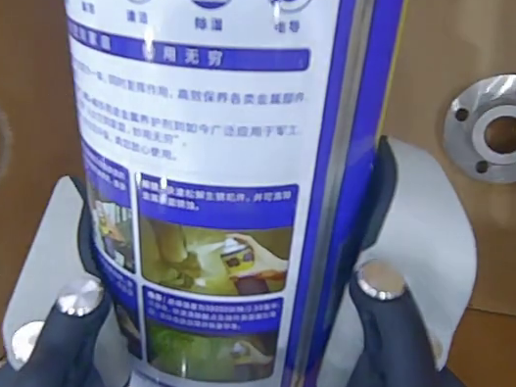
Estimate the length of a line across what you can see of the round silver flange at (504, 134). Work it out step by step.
Physical span: about 5.5 cm
Edges: (504, 74), (504, 182)
Span in pixels = 182 - 74 = 108 px
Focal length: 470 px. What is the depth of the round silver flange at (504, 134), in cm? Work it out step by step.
Distance from the camera = focal length * physical span / span in pixels = 470 * 5.5 / 108 = 23.9 cm
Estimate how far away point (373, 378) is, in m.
0.07
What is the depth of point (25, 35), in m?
0.22
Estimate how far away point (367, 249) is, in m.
0.09
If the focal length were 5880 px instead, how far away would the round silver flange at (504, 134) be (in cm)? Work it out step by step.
Distance from the camera = focal length * physical span / span in pixels = 5880 * 5.5 / 108 = 299.4 cm
